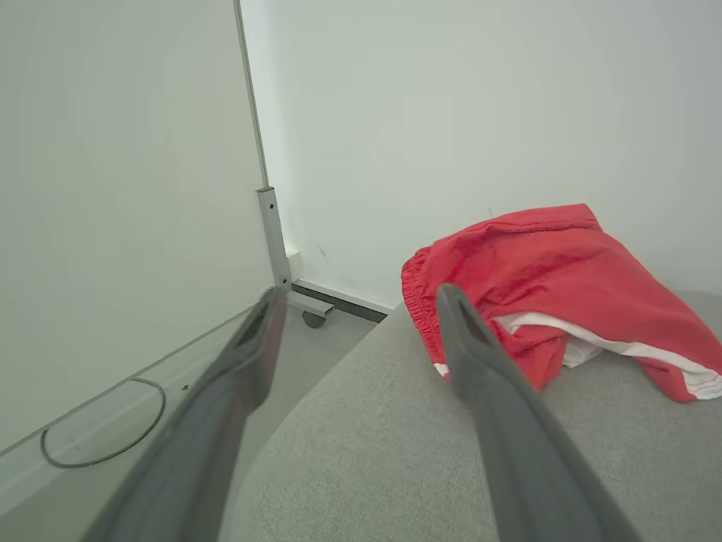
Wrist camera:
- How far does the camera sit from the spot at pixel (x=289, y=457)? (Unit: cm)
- Approx. 29.2 cm
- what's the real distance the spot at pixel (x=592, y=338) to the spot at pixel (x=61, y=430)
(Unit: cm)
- Approx. 94.2 cm
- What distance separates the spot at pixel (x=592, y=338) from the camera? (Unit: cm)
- Approx. 30.5 cm
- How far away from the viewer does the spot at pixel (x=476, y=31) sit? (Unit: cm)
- Approx. 64.9 cm
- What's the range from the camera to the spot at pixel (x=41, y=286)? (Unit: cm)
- Approx. 63.3 cm
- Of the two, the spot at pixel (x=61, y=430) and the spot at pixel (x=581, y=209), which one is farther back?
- The spot at pixel (x=61, y=430)
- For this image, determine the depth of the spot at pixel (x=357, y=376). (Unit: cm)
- Approx. 36.9 cm
